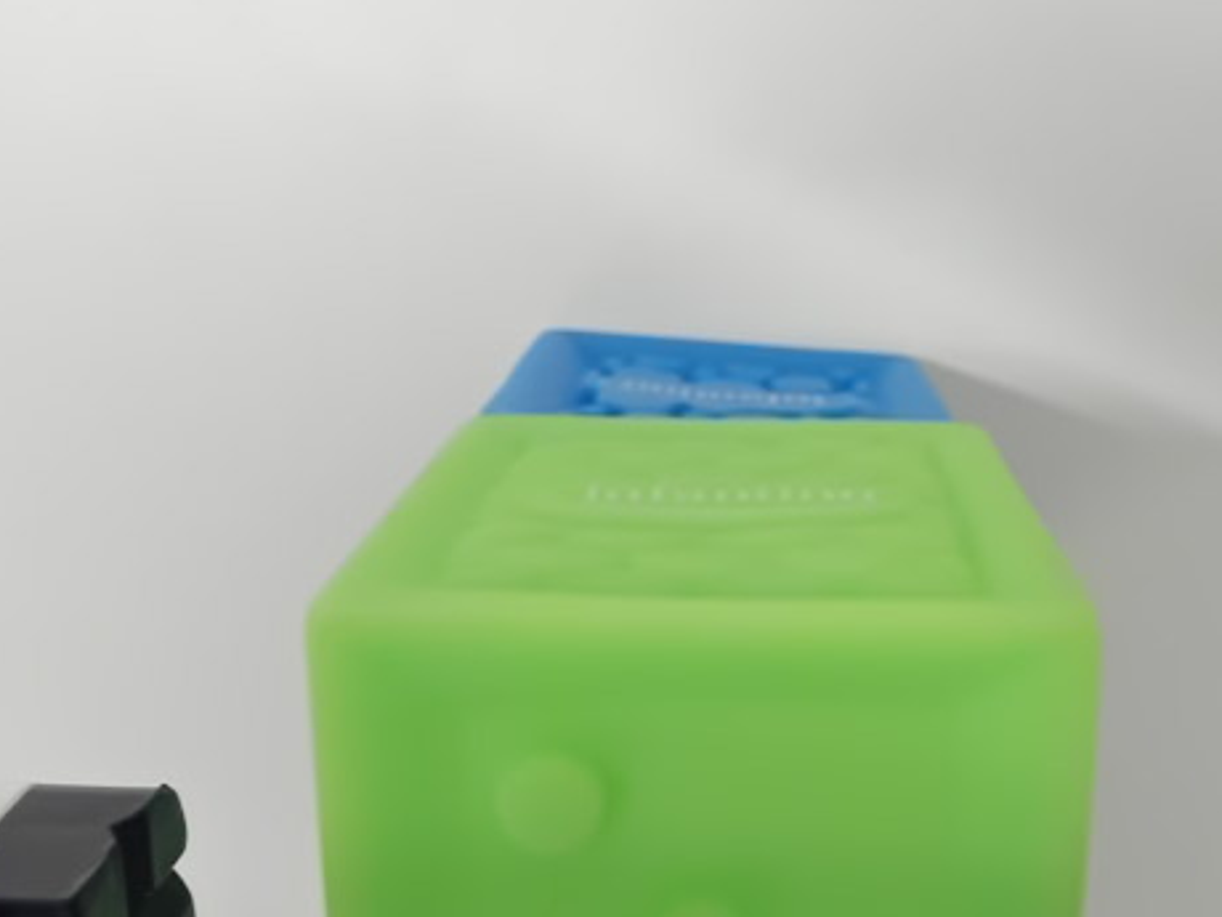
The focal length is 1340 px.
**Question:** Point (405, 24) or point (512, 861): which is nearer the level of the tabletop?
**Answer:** It's point (405, 24).

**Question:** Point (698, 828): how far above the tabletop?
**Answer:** It's 10 centimeters up.

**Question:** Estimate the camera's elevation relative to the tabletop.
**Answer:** The camera is at 19 centimeters.

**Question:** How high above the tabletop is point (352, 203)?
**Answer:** Its height is 0 centimeters.

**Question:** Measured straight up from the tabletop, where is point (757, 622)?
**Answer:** Its height is 10 centimeters.

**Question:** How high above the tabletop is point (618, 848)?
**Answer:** Its height is 10 centimeters.

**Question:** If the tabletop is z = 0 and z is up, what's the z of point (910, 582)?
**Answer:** It's 10 centimeters up.

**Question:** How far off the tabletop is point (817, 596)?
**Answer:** Its height is 10 centimeters.

